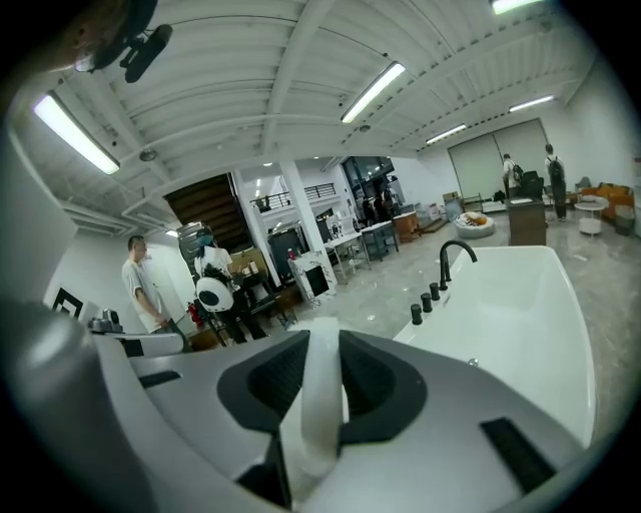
the spot at (408,167) depth estimate (m) = 4.42
nearer of the spot at (456,339) and the spot at (332,142) = spot at (456,339)
dist the spot at (332,142) to the spot at (456,339) (m) = 3.84
estimated 3D distance, the spot at (408,167) to the spot at (439,336) (m) = 5.81
the spot at (439,336) range from camera (m) = 0.48
the spot at (323,269) depth value (m) = 2.34
the spot at (241,150) z-depth (m) = 2.08
viewer distance to the spot at (226,216) (m) = 3.21
